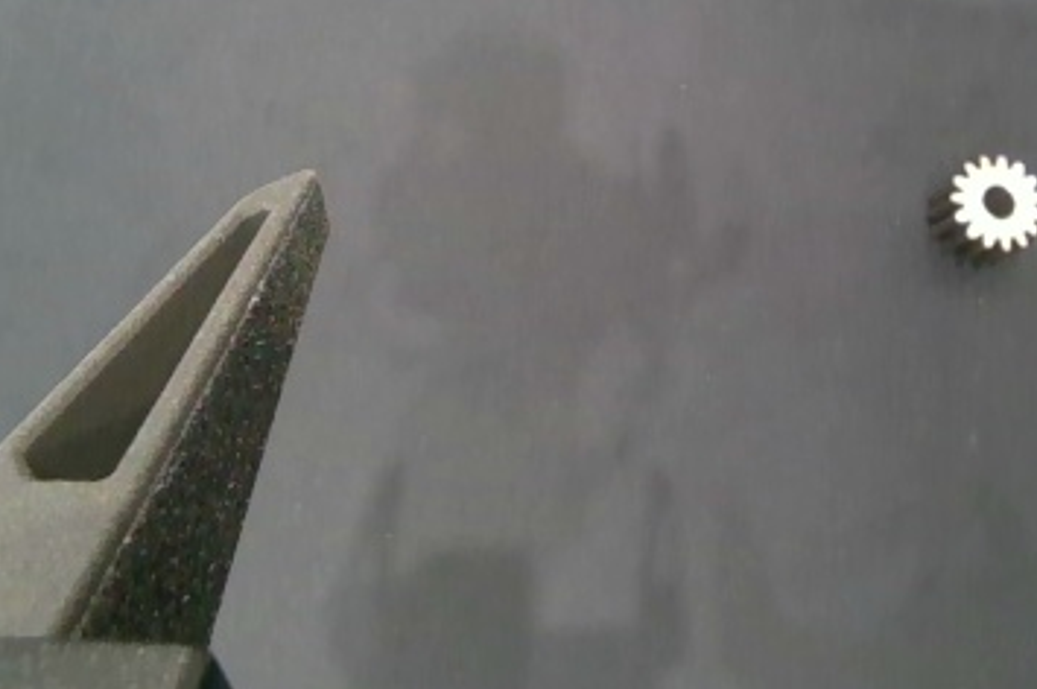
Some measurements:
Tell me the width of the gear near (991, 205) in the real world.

About 4.6 centimetres, judging by the image.

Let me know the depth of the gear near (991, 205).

41.3 centimetres or so.

